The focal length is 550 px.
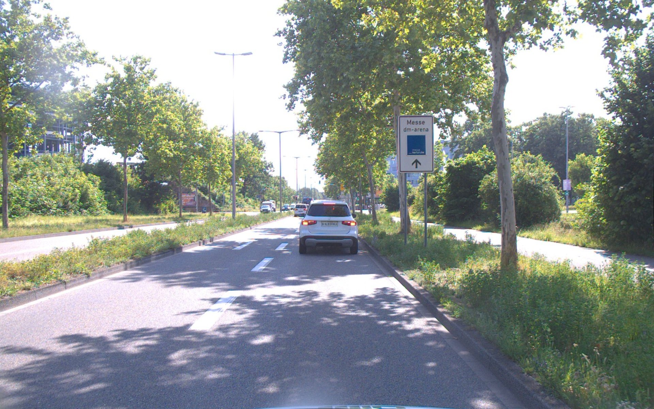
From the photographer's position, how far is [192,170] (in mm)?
58117

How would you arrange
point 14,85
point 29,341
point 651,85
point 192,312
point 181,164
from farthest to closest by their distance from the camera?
point 181,164 → point 14,85 → point 651,85 → point 192,312 → point 29,341

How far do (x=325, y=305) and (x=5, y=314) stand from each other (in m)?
4.47

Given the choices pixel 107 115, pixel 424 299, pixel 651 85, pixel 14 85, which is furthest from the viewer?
pixel 107 115

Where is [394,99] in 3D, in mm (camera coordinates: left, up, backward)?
(-2535, 3991, -22570)

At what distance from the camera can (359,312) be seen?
7789 millimetres

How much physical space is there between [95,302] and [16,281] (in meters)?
1.81

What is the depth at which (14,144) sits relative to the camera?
27.6 meters

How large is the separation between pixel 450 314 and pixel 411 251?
5797mm

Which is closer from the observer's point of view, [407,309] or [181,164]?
[407,309]

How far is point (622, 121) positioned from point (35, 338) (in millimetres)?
18008

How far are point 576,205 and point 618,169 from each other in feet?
16.2

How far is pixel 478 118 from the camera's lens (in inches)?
1048

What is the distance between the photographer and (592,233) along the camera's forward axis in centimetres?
2024

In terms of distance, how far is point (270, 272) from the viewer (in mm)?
12205

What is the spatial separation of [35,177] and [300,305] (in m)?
52.9

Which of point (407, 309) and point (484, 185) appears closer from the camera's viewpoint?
point (407, 309)

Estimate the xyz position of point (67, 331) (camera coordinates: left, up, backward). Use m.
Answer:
(3.14, -1.47, -6.53)

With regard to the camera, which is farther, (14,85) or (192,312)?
(14,85)

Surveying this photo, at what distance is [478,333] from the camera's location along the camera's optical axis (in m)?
6.16

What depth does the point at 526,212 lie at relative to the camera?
95.7 ft

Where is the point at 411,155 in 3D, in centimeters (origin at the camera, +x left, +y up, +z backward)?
(-247, 135, -1721)

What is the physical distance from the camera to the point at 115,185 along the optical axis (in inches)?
2854
